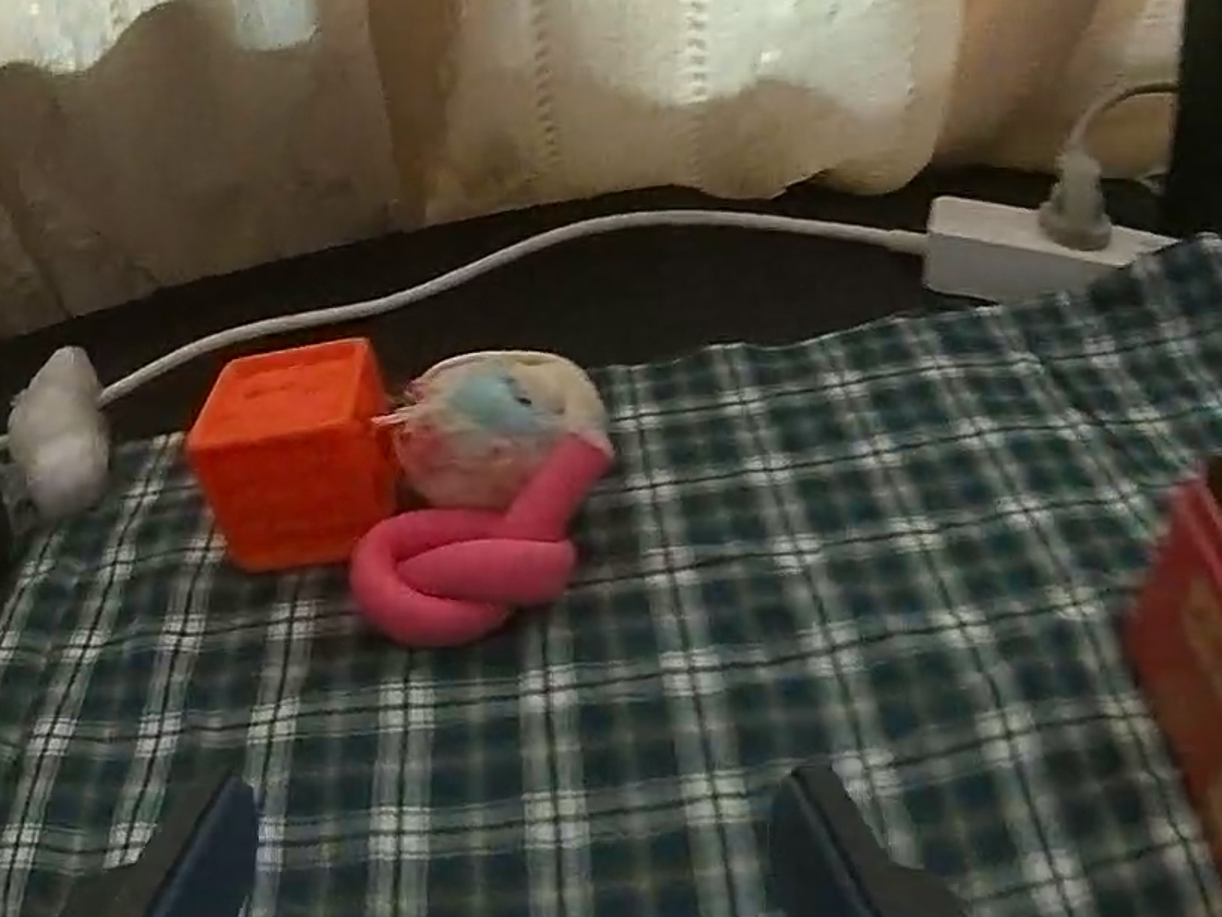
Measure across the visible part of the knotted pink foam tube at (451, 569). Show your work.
Actual span ≈ 6.5 cm
Opposite edges: (361, 611), (574, 513)
Span in pixels = sqrt((574 - 361)^2 + (611 - 513)^2) = 234 px
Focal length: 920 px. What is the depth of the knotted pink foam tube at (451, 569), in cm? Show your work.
Distance from the camera = focal length * actual span / span in pixels = 920 * 6.5 / 234 = 25.6 cm
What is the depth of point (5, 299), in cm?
46.7
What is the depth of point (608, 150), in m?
0.398
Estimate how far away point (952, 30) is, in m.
0.334
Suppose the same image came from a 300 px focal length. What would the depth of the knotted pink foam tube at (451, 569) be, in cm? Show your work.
Distance from the camera = focal length * actual span / span in pixels = 300 * 6.5 / 234 = 8.3 cm
